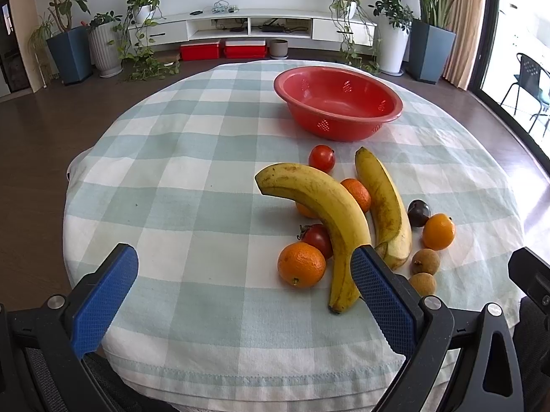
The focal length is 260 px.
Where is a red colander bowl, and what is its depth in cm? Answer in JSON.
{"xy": [338, 104], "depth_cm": 42.6}
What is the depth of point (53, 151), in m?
1.266
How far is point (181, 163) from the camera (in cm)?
31.7
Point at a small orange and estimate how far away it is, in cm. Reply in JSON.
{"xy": [301, 263], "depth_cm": 18.6}
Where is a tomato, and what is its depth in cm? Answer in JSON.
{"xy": [322, 157], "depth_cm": 28.4}
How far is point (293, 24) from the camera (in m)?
1.951
